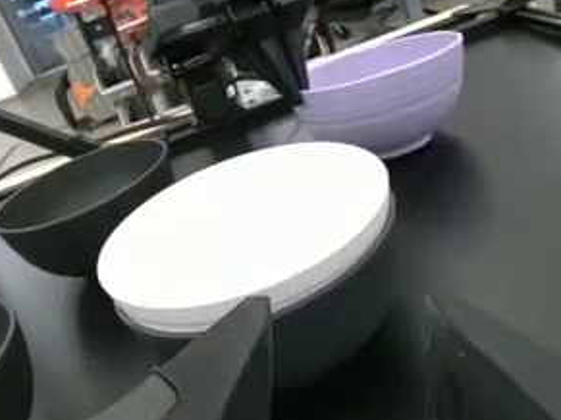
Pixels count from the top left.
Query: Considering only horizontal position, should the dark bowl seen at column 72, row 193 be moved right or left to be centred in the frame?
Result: Right.
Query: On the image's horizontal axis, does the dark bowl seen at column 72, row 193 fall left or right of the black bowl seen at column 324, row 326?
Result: Left.
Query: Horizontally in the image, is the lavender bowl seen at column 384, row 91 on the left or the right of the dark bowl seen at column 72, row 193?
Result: Right.
